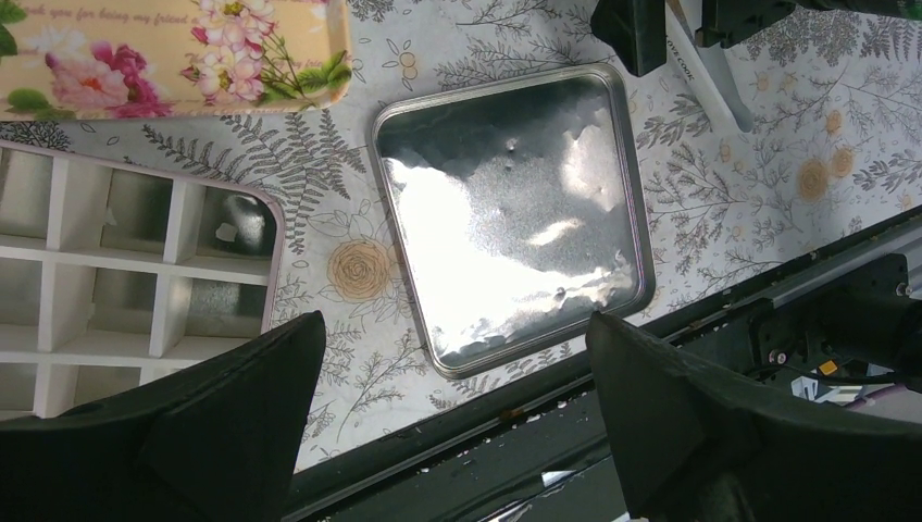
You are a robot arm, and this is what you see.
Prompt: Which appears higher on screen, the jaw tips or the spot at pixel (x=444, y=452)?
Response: In the picture, the jaw tips appear higher than the spot at pixel (x=444, y=452).

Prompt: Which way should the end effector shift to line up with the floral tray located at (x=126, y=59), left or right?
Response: It's left for the floral tray located at (x=126, y=59).

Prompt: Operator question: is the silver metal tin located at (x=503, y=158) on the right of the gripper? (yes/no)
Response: Yes

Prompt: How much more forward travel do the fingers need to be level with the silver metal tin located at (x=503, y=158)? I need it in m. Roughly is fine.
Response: Looks like 0.18 m.

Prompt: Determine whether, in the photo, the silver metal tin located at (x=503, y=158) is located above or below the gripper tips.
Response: The silver metal tin located at (x=503, y=158) appears above the gripper tips in the photo.

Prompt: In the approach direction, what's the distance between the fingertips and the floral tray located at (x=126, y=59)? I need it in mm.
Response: 157 mm.

